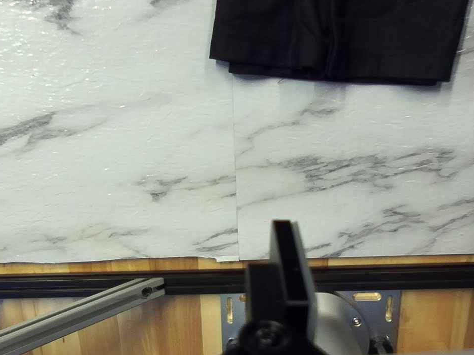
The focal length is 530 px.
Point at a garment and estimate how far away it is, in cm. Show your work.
Pixel: (324, 18)
Opposite edges: (215, 21), (464, 21)
Apparent size = 464 − 215 = 249 px
Real size ≈ 20.8 cm
Distance = focal length × real size ÷ apparent size = 530 × 20.8 ÷ 249 = 44.3 cm
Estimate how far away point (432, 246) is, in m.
0.529
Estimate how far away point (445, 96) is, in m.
0.481
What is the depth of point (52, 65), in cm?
48.1
